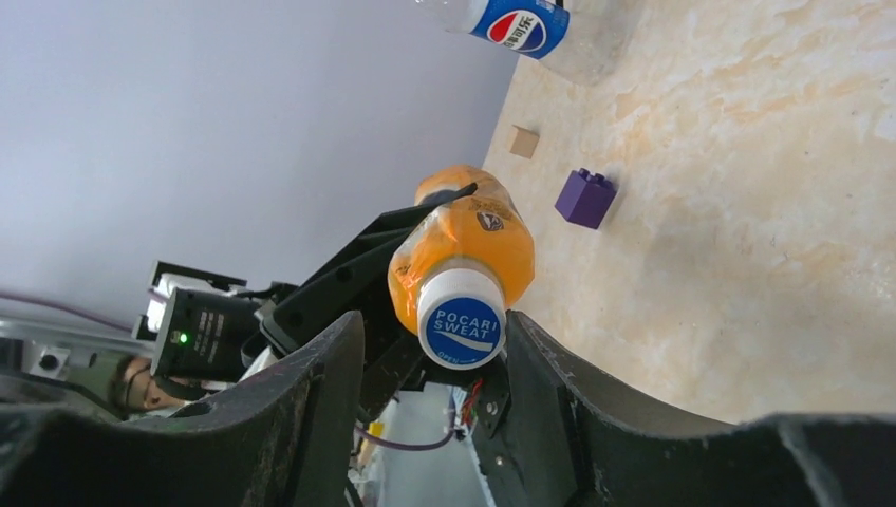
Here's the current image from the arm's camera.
Nudging the purple cube at (586, 195) so it sits nearer the image's vertical centre line means moving it which way, right or left? Format: JSON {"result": "left"}
To centre the purple cube at (586, 195) in the frame, would a left or right pan of the camera help? Format: JSON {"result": "right"}
